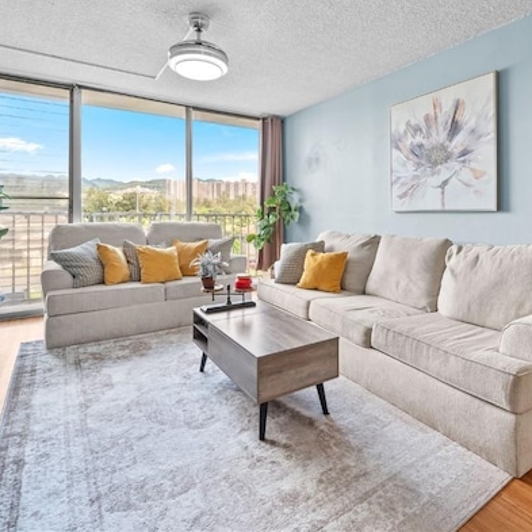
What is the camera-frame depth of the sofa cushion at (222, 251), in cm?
408.8
